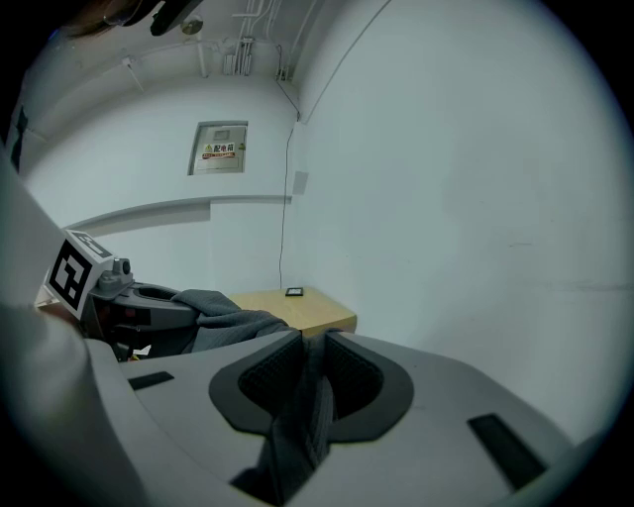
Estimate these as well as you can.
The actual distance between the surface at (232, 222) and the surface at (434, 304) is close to 130.1 cm.
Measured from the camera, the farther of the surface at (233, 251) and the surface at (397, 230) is the surface at (233, 251).
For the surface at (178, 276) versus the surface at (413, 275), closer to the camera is the surface at (413, 275).
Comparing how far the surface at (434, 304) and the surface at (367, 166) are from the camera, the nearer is the surface at (434, 304).
